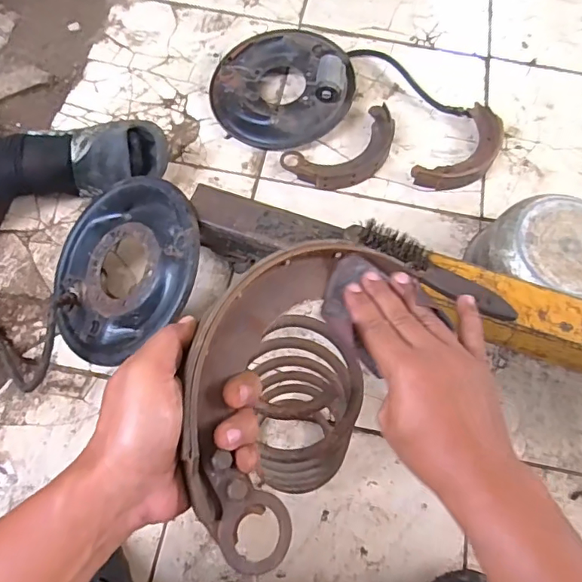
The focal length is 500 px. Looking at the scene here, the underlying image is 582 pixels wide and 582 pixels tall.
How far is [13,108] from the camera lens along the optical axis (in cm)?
93.9

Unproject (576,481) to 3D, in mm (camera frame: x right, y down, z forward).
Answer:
(414, 276, 731)

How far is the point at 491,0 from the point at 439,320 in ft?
3.492

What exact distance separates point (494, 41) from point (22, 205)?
978 mm

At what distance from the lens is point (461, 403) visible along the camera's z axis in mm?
299

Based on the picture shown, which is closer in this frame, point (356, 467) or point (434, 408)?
point (434, 408)

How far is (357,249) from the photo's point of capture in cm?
36.6

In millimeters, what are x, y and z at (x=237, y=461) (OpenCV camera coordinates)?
(-31, 98, 290)

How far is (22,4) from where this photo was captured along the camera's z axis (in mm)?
1056

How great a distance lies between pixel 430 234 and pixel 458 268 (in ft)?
0.730

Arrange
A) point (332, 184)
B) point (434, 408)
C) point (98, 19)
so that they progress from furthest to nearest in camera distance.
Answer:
point (98, 19) > point (332, 184) > point (434, 408)

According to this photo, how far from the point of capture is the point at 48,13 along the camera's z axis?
1037 millimetres

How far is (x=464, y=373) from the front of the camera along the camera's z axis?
12.08 inches

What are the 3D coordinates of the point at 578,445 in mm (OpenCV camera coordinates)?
(427, 229, 750)

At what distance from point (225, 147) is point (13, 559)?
0.801m

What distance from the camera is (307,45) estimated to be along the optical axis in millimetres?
952

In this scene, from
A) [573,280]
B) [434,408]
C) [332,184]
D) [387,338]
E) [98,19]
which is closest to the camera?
[434,408]

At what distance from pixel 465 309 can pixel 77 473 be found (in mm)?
275

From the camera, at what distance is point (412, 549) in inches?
27.07

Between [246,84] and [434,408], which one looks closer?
[434,408]

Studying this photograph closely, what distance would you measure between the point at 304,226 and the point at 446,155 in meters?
0.406

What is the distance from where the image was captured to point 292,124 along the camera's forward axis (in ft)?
3.010
